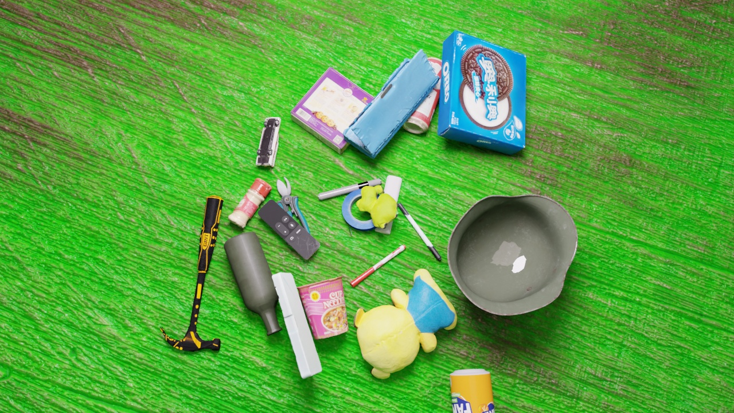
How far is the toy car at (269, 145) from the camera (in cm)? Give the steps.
Edges: (273, 116), (264, 166)
Actual span parallel to the image plane ~ 11.1 cm
Span in pixels = sqrt((273 - 264)**2 + (166 - 116)**2) = 51 px
Focal length ~ 530 px
Depth = focal length * actual span / span in pixels = 530 * 11.1 / 51 = 115.4 cm
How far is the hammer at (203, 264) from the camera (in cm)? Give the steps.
Edges: (207, 196), (204, 348)
Actual span parallel to the image plane ~ 31.2 cm
Span in pixels = sqrt((207 - 204)**2 + (348 - 196)**2) = 152 px
Depth = focal length * actual span / span in pixels = 530 * 31.2 / 152 = 108.8 cm
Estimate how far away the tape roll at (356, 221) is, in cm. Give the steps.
Edges: (353, 191), (368, 230)
Actual span parallel to the image plane ~ 9.1 cm
Span in pixels = sqrt((368 - 353)**2 + (230 - 191)**2) = 42 px
Depth = focal length * actual span / span in pixels = 530 * 9.1 / 42 = 114.8 cm
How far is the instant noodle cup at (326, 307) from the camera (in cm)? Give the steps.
Edges: (319, 281), (333, 336)
Actual span parallel to the image plane ~ 11.2 cm
Span in pixels = sqrt((333 - 319)**2 + (336 - 281)**2) = 57 px
Depth = focal length * actual span / span in pixels = 530 * 11.2 / 57 = 104.1 cm
